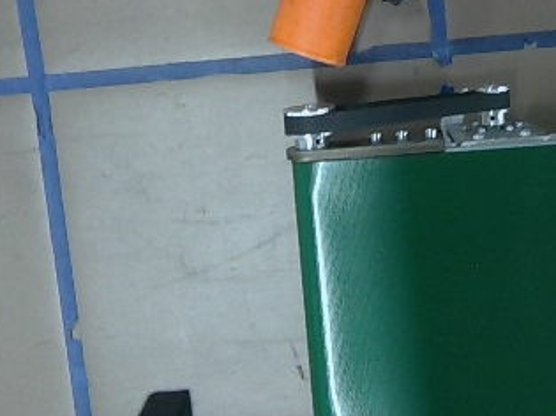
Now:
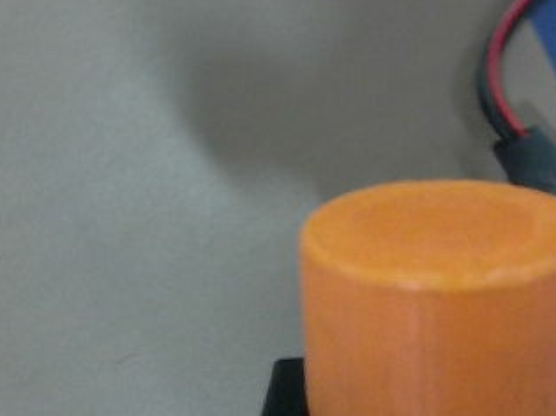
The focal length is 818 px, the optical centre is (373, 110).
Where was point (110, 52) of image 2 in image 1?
out of view
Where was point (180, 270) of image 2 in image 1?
out of view
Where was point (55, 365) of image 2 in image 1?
out of view
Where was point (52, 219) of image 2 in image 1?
out of view
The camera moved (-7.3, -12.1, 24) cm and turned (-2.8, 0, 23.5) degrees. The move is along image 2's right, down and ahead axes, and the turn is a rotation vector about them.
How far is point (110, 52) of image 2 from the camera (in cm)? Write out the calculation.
In image 1: out of view, so can't triangulate
Estimated depth ≈ 21.2 cm
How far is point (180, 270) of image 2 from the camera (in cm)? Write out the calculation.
In image 1: out of view, so can't triangulate
Estimated depth ≈ 22.4 cm
